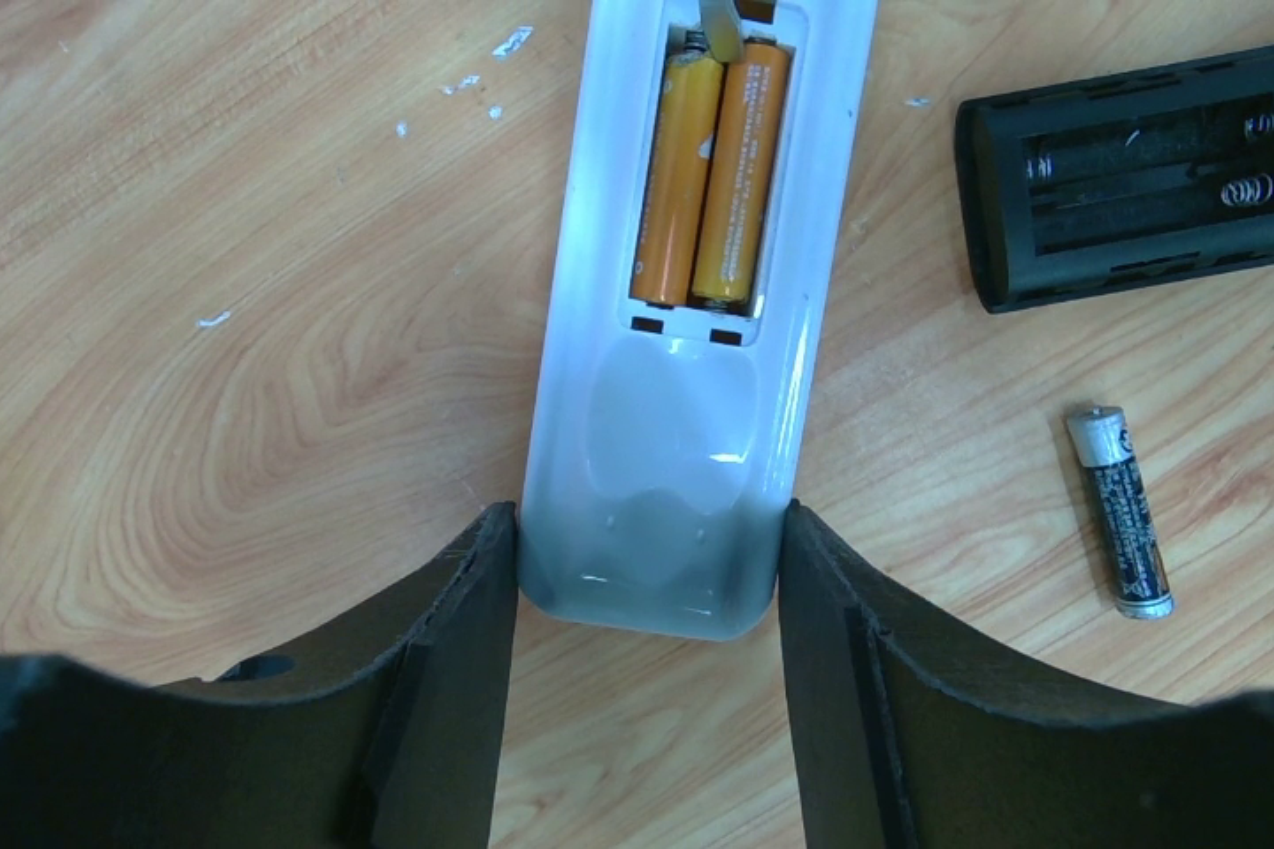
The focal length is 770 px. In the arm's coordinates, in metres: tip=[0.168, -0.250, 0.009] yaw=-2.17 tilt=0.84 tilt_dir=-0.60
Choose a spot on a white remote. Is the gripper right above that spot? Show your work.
White remote: pixel (675, 391)
Going straight down, the gripper lands at: (650, 521)
Gap right in the image ≈ 0.003 m
Gap up in the image ≈ 0.025 m
Image right, in the arm's axes = (cos(yaw), sin(yaw)) = (cos(-2.17), sin(-2.17)) = (-0.564, -0.826)
Image up, in the arm's axes = (-sin(yaw), cos(yaw)) = (0.826, -0.564)
Move = gap right · image right + gap up · image up = 0.003 · (-0.564, -0.826) + 0.025 · (0.826, -0.564) = (0.019, -0.017) m
Target = tip + move = (0.168, -0.250) + (0.019, -0.017) = (0.187, -0.267) m
Length of the move = √(0.019² + (-0.017)²) = 0.025 m
Lined up (within 0.02 m)? 0.025 ≥ 0.02, so no
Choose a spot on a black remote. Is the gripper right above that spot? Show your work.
Black remote: pixel (1168, 177)
Going straight down, the gripper lands at: (650, 521)
Gap right in the image ≈ 0.097 m
Gap up in the image ≈ 0.067 m
Image right, in the arm's axes = (cos(yaw), sin(yaw)) = (cos(-2.17), sin(-2.17)) = (-0.564, -0.826)
Image up, in the arm's axes = (-sin(yaw), cos(yaw)) = (0.826, -0.564)
Move = gap right · image right + gap up · image up = 0.097 · (-0.564, -0.826) + 0.067 · (0.826, -0.564) = (0.001, -0.118) m
Target = tip + move = (0.168, -0.250) + (0.001, -0.118) = (0.169, -0.368) m
Length of the move = √(0.001² + (-0.118)²) = 0.118 m
Lined up (within 0.02 m)? 0.118 ≥ 0.02, so no
